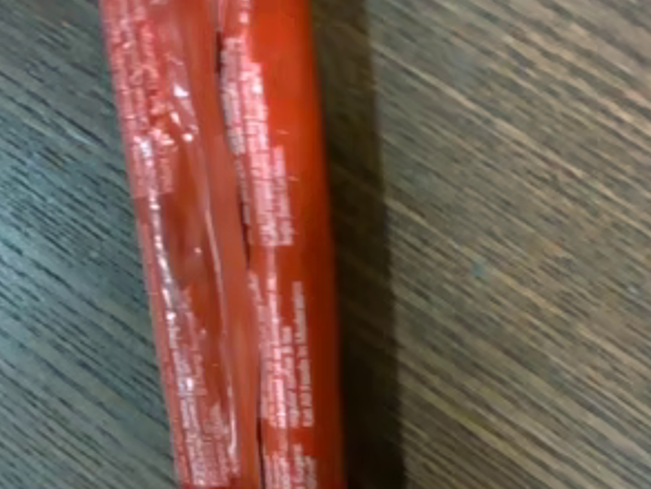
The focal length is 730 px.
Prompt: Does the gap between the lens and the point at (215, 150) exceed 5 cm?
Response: Yes.

